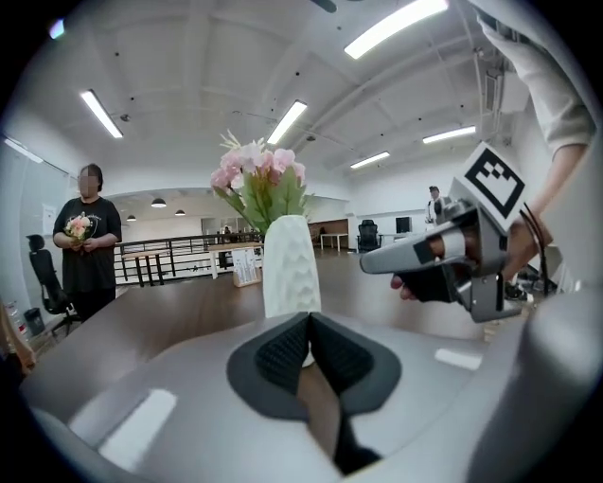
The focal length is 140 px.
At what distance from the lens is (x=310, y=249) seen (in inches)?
6.56

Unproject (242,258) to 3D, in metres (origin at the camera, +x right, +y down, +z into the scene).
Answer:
(-0.229, 0.065, 0.535)

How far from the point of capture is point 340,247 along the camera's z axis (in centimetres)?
595.3

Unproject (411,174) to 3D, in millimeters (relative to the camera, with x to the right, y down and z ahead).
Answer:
(3364, -2064, 3489)

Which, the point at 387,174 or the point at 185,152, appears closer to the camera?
the point at 185,152

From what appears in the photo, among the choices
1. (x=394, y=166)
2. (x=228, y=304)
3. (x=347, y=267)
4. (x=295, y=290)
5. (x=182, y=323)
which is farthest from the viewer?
(x=394, y=166)

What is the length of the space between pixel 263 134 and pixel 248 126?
1.417 feet

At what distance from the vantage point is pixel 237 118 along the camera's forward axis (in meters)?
2.394

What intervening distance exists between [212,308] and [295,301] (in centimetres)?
31.6

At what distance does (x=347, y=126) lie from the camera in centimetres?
273.6

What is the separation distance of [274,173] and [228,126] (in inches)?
153.44

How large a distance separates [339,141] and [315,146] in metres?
0.674

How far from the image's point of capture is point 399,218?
369.3cm

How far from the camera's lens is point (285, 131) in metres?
2.113

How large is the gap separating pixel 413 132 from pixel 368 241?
10.141ft

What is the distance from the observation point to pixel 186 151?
248.0 centimetres

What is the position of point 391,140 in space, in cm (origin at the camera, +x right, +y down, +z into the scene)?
(239.6, -272.0, 296.2)

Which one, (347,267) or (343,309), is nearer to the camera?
(343,309)

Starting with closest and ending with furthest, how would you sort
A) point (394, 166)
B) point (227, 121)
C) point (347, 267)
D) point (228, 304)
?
point (228, 304) → point (347, 267) → point (227, 121) → point (394, 166)

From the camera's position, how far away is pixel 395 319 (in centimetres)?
22.7

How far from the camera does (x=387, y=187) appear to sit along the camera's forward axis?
4151 mm

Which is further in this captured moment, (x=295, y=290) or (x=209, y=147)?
(x=209, y=147)

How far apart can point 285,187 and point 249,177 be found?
45mm
